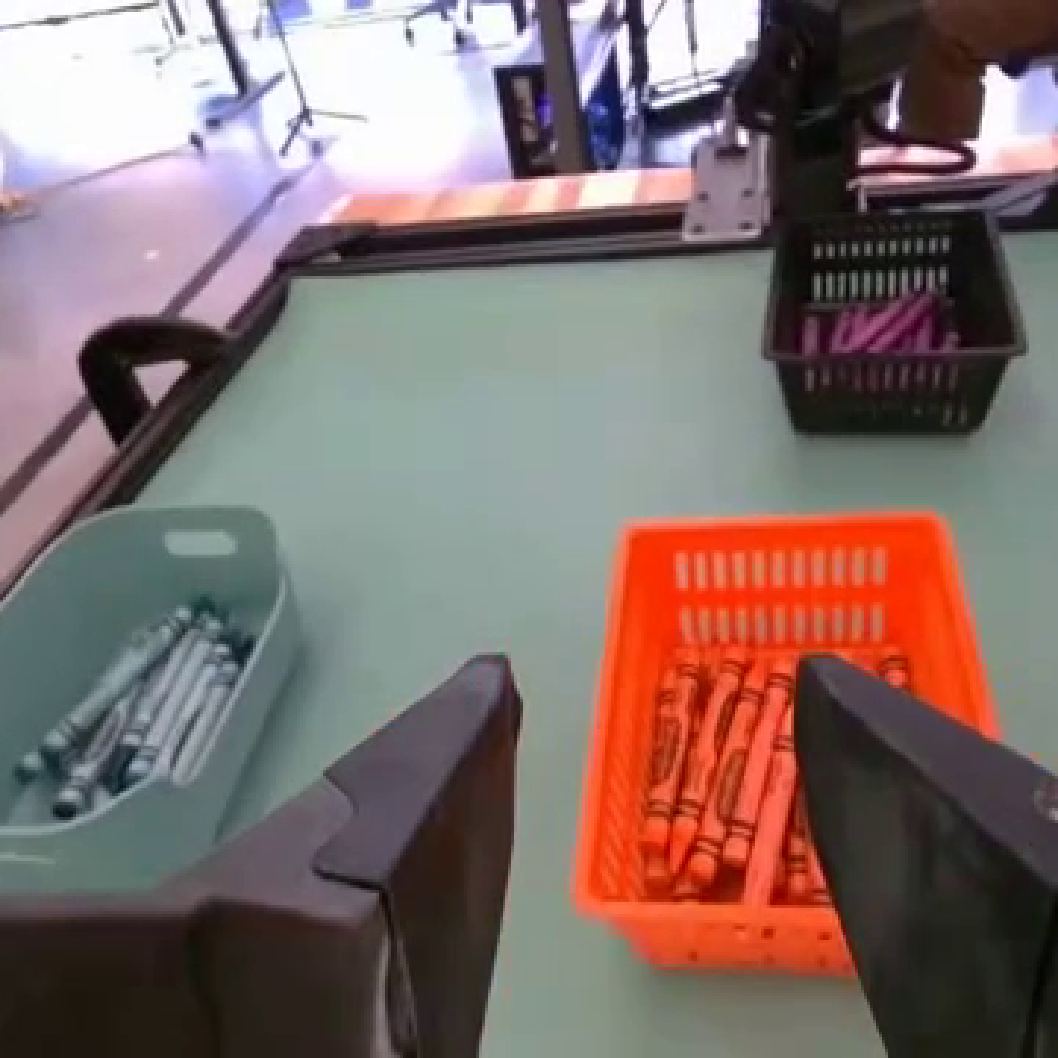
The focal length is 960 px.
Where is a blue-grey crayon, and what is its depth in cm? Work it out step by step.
Pixel: (151, 645)
Opposite edges: (46, 757), (184, 609)
Apparent size = √((184 - 46)² + (757 - 609)²) = 202 px
Physical size ≈ 8.1 cm
Depth = focal length × physical size / apparent size = 960 × 8.1 / 202 = 38.5 cm
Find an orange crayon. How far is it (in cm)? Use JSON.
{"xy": [680, 692], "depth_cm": 34.8}
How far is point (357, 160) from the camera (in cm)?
317.1
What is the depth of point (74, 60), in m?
4.179
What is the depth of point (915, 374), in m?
0.428
